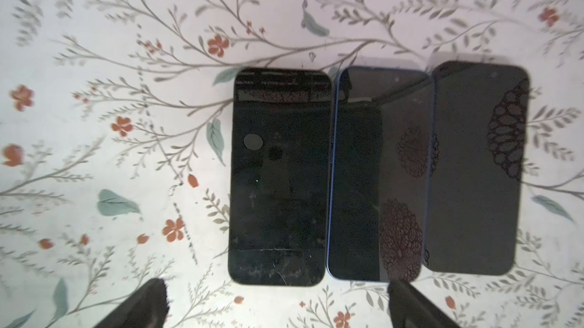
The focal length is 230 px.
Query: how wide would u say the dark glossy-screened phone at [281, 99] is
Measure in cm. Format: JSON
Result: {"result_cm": 7.2}
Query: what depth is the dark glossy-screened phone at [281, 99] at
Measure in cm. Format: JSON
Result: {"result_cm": 17.4}
